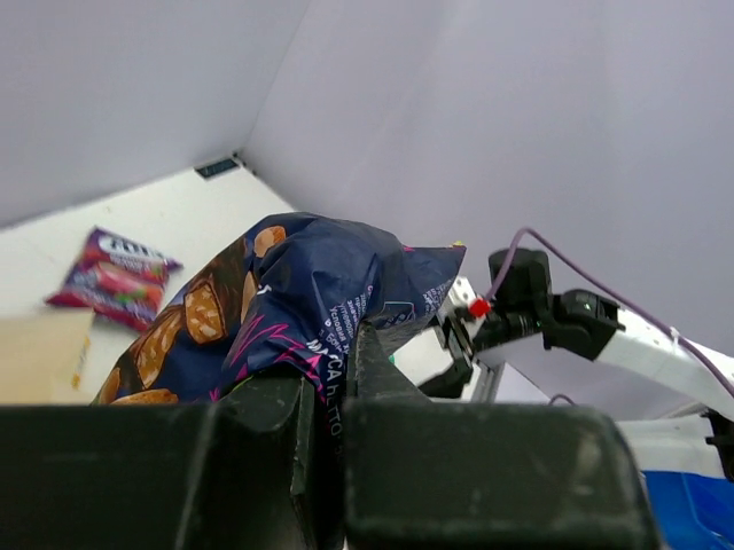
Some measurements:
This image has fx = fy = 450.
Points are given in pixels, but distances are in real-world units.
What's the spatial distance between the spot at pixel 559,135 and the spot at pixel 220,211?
That's roughly 60.6 centimeters.
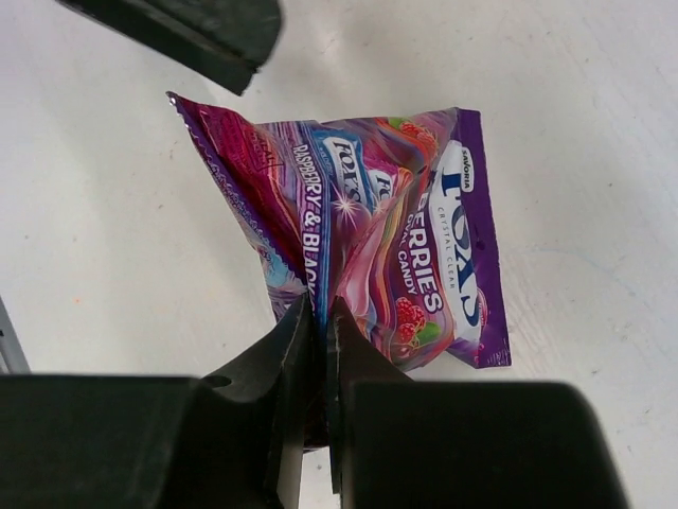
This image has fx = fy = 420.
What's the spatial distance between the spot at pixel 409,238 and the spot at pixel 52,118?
That's roughly 26.6 centimeters.
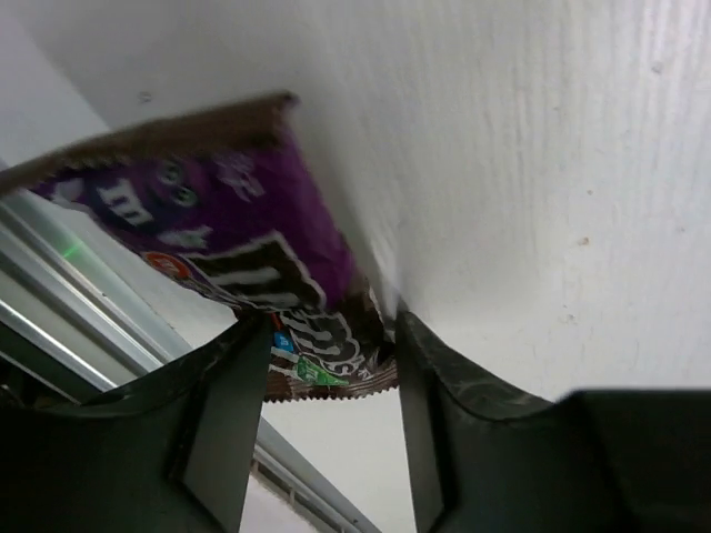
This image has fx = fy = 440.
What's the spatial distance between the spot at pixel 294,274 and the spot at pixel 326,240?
That's roughly 1.2 centimeters.
